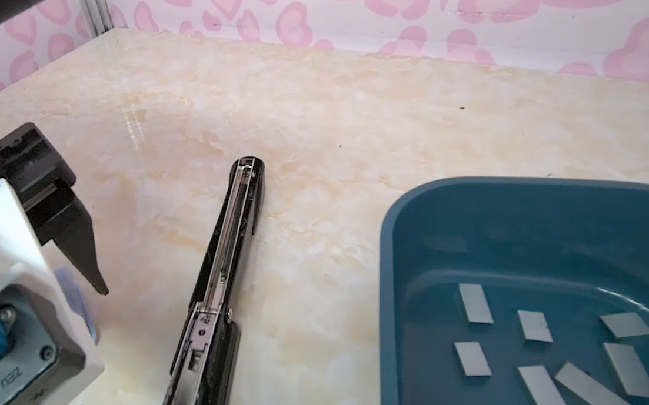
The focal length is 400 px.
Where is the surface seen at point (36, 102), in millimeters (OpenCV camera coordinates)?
(-387, -129, 462)

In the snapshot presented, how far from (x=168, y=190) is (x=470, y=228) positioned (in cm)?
23.6

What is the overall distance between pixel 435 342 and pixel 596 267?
3.85 inches

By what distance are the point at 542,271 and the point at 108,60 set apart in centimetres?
58.9

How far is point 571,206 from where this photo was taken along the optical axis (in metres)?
0.24

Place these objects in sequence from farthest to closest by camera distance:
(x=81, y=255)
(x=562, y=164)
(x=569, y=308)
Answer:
(x=562, y=164)
(x=569, y=308)
(x=81, y=255)

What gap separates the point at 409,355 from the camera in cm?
23.2

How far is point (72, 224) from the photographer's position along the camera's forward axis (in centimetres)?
17.3

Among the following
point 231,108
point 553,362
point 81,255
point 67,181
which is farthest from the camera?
point 231,108

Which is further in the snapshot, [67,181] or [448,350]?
[448,350]

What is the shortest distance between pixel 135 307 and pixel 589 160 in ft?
1.19

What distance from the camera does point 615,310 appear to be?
0.26m

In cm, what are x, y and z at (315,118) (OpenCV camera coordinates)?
(-1.4, -8.1, 42.0)

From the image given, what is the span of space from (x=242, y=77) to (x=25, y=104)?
29.9 centimetres

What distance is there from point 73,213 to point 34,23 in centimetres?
63.9

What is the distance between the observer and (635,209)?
0.791 feet

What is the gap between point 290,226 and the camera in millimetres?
307

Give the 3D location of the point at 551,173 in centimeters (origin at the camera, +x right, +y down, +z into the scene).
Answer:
(16.7, -2.0, 35.8)

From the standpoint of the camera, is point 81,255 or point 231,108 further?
point 231,108

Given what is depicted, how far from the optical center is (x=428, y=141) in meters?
0.39

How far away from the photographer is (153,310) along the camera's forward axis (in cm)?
24.7

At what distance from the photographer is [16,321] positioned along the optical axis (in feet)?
0.33
